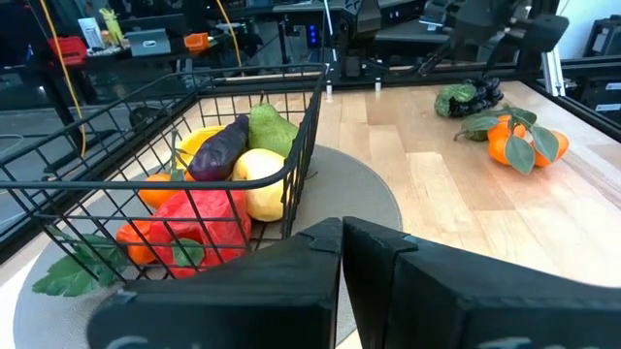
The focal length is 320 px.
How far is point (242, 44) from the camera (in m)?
2.642
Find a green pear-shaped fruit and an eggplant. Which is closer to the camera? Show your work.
Green pear-shaped fruit: at (273, 135), depth ≈ 36.8 cm
Eggplant: at (220, 150), depth ≈ 31.3 cm
Depths: 31.3 < 36.8
Answer: eggplant
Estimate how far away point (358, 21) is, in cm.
61.7
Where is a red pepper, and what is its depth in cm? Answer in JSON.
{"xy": [212, 203], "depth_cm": 26.1}
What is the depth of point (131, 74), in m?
2.230
